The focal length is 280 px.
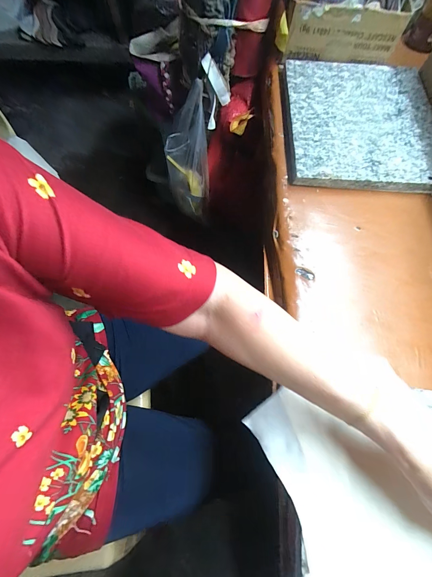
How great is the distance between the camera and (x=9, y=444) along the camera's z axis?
0.194m

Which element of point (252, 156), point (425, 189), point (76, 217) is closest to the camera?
point (76, 217)

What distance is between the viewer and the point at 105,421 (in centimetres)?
38.8

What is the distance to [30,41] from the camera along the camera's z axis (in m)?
1.077

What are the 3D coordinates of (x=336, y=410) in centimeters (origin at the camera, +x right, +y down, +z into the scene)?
(10.4, 10.5, 23.9)

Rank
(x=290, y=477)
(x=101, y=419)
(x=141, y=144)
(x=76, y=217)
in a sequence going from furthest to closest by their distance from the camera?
(x=141, y=144), (x=101, y=419), (x=290, y=477), (x=76, y=217)

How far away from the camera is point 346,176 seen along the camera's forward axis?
0.439m

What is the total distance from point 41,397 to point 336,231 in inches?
16.39

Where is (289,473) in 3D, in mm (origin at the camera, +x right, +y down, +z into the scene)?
(76, 192, 289)

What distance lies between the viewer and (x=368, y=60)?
0.538 metres

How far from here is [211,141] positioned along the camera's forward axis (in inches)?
28.45

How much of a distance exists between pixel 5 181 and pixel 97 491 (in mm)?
416

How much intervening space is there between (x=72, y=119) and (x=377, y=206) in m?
1.402

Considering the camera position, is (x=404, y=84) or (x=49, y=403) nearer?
(x=49, y=403)

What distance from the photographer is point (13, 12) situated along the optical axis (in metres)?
1.081

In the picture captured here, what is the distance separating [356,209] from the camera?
0.436 m

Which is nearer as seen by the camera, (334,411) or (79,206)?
(79,206)

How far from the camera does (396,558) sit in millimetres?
246

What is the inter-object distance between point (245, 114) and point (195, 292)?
21.86 inches

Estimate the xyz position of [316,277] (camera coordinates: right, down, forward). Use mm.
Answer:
(143, -15, 395)

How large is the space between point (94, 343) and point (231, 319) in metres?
0.240

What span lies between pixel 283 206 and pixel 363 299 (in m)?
0.182

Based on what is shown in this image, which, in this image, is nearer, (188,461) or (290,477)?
(290,477)
